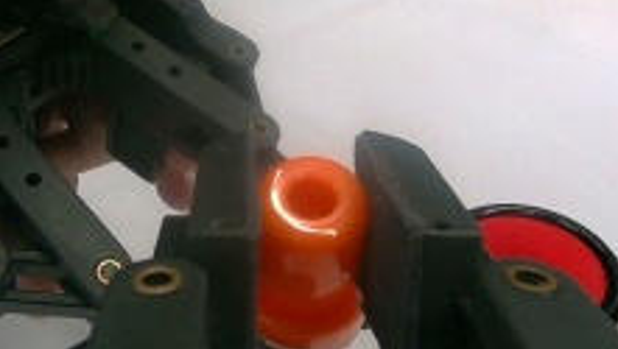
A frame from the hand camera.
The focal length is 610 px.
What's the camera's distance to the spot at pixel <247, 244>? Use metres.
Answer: 0.071
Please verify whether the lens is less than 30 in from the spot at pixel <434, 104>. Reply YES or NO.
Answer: YES
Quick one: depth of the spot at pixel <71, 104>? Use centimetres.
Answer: 15.8
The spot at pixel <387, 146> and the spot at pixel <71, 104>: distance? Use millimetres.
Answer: 99
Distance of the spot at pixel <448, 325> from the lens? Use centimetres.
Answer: 7.6
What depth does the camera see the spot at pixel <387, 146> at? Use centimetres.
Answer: 9.5
